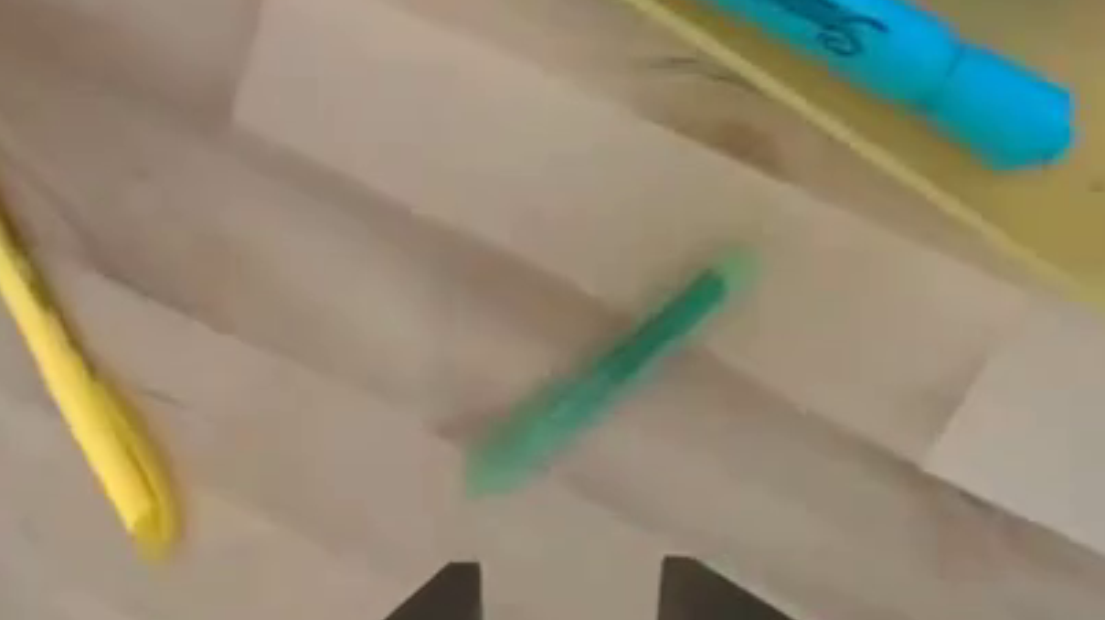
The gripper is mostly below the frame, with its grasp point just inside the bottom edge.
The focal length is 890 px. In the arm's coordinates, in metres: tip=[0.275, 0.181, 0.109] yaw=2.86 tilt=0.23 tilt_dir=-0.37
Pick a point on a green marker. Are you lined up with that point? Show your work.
Green marker: at (607, 377)
Where the gripper would land: (646, 362)
Offset right in the picture ≈ -0.010 m
Offset up in the picture ≈ -0.005 m
Picture right, in the arm's axes = (cos(yaw), sin(yaw)) = (cos(2.86), sin(2.86)) = (-0.961, 0.278)
Picture up, in the arm's axes = (-sin(yaw), cos(yaw)) = (-0.278, -0.961)
Move = offset right × picture right + offset up × picture up = -0.010 × (-0.961, 0.278) + (-0.005) × (-0.278, -0.961) = (0.011, 0.002) m
Goal = tip + move = (0.275, 0.181) + (0.011, 0.002) = (0.286, 0.183) m
Length of the move = √(0.011² + 0.002²) = 0.011 m
Lined up (within 0.02 m)? 0.011 < 0.02, so yes
